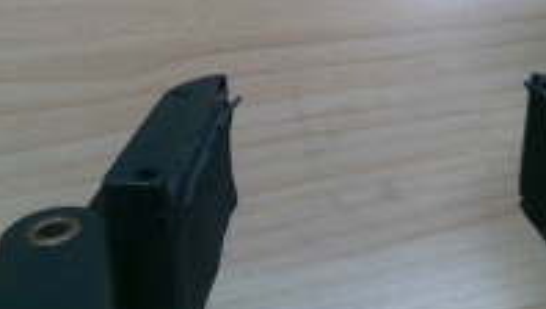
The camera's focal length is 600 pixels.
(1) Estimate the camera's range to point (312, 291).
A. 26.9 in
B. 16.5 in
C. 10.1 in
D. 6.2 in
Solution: D.
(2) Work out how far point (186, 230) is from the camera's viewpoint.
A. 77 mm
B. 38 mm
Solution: A.
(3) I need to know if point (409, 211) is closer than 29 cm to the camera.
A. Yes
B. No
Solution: A.
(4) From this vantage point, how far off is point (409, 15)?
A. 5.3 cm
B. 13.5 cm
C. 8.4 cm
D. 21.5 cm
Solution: D.
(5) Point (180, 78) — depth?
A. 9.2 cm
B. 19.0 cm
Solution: B.
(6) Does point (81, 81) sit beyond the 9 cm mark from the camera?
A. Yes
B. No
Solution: A.
